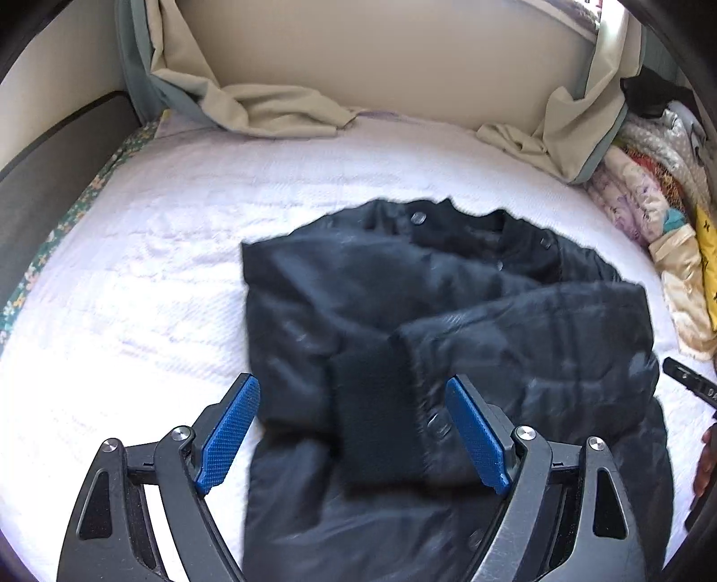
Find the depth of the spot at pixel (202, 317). Around 254 mm.
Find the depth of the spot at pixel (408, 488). Around 150 mm.
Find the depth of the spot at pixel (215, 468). Around 64 mm.
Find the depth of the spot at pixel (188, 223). Around 337 mm.
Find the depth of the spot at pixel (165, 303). Around 261 mm.
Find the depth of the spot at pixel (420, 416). Around 161 mm.
